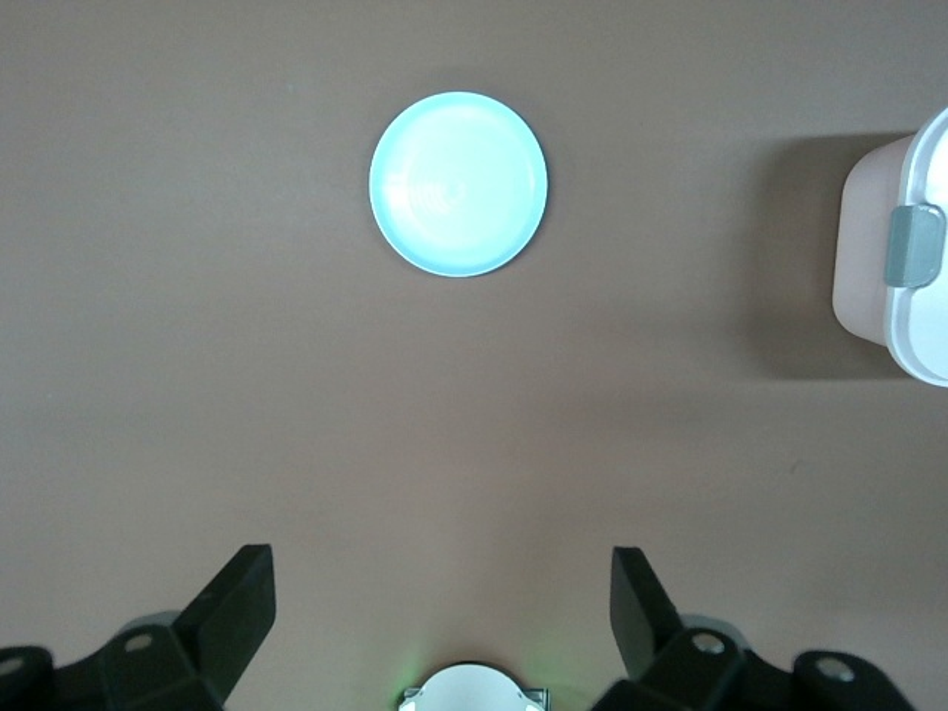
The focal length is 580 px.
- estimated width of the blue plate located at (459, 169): 18.6 cm
